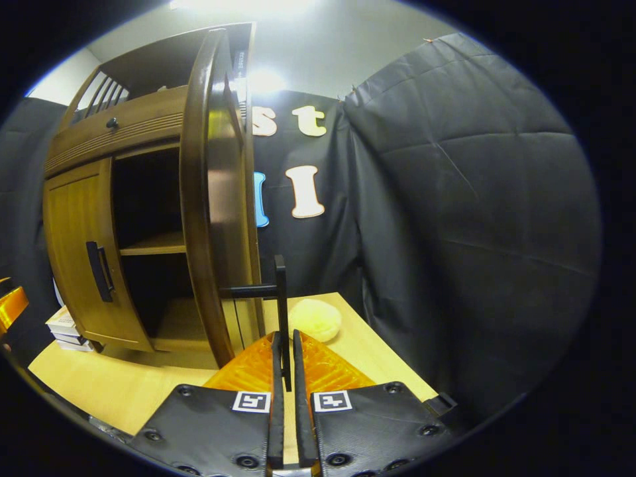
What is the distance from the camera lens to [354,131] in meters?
1.142

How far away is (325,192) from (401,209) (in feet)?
1.692

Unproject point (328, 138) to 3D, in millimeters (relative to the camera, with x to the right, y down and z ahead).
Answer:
(95, -742, 1259)

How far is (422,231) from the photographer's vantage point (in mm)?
779

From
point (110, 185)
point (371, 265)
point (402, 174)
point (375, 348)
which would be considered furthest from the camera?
point (371, 265)

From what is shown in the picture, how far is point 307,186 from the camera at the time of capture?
120.9cm

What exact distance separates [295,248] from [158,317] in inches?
33.19

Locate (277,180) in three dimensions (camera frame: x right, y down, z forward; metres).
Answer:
(-0.223, -0.375, 1.155)

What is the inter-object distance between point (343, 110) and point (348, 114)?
0.123 metres

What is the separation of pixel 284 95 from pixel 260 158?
0.614 metres

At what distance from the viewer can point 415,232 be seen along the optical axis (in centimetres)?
82.0

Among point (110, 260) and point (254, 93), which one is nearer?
point (110, 260)

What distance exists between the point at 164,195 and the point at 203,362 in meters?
0.616

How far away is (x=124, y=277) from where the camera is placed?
0.294 meters

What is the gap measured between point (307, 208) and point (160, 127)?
976mm

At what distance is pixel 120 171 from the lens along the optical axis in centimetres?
29.1

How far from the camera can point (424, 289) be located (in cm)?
78.8

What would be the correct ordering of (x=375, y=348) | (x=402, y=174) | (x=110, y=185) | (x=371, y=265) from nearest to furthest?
(x=110, y=185)
(x=375, y=348)
(x=402, y=174)
(x=371, y=265)

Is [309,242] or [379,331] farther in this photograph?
[309,242]

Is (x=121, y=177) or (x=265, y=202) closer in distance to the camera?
(x=121, y=177)

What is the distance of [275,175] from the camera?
1.150 meters

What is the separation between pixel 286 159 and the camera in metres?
1.166

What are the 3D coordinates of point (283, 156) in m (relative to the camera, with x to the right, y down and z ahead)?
(-0.186, -0.548, 1.161)
